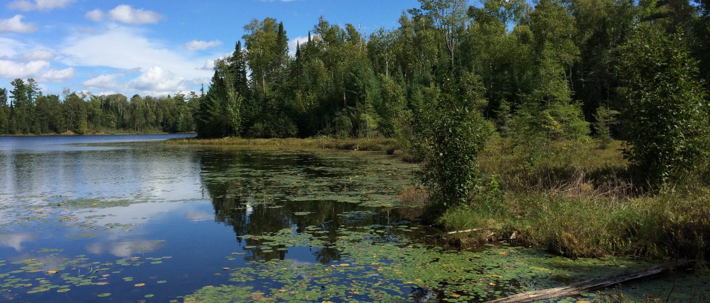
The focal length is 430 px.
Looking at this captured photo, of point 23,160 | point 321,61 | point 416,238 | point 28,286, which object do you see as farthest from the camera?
point 321,61

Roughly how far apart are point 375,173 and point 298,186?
5.40 m

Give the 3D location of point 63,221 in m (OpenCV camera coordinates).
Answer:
(-7.84, 1.88, 11.61)

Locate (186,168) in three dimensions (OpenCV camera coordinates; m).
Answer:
(-10.60, 1.05, 27.14)

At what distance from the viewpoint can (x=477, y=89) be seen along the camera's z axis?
491 inches

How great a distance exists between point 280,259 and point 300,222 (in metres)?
3.36

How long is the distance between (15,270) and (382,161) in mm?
22729

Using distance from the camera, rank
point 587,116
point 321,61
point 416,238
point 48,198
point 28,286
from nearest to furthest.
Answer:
point 28,286
point 416,238
point 48,198
point 587,116
point 321,61

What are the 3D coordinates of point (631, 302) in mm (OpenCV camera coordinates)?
(3213, 1763, 5027)

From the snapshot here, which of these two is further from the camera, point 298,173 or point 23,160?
point 23,160

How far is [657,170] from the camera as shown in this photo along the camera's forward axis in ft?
33.7

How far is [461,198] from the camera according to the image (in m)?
10.4

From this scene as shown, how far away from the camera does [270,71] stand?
73000mm

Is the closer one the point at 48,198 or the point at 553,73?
the point at 48,198

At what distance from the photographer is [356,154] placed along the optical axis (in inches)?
1427

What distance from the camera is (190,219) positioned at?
1223 cm

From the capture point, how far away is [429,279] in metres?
6.91

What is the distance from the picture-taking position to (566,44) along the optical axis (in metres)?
43.8

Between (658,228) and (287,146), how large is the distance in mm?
45695

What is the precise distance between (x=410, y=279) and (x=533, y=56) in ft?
153

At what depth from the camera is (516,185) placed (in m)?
12.4

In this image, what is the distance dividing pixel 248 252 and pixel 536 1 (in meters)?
57.0

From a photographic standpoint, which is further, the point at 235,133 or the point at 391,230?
the point at 235,133
